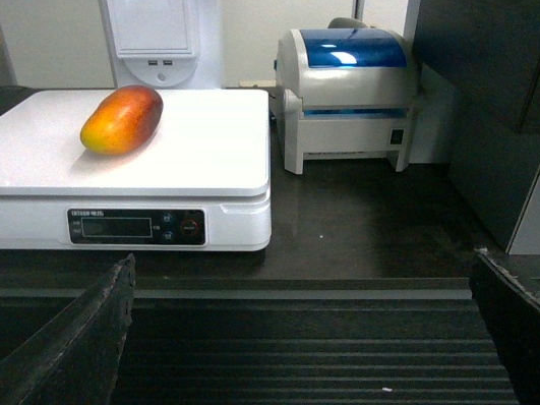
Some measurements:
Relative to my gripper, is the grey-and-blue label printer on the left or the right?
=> right
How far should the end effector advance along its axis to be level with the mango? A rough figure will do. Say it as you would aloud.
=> three hundred four millimetres
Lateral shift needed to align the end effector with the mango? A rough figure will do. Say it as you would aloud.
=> one hundred fifty millimetres left
